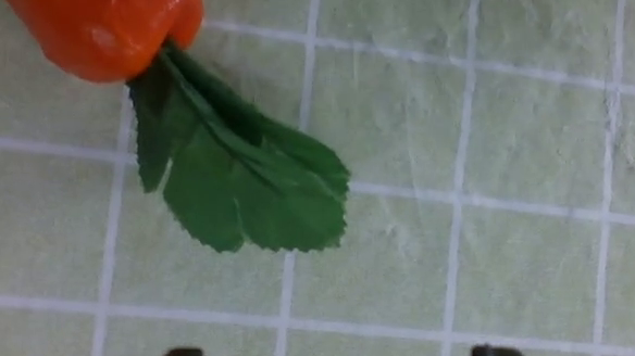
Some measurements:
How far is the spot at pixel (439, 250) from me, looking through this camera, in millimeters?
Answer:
around 278 millimeters
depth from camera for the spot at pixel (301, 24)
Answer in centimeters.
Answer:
around 27.1 centimeters
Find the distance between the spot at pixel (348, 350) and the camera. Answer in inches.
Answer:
around 10.6 inches
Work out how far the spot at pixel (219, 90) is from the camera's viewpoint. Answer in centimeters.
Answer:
around 23.7 centimeters
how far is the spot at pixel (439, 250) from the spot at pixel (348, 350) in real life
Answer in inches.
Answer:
around 1.5 inches
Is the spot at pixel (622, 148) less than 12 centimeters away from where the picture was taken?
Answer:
no
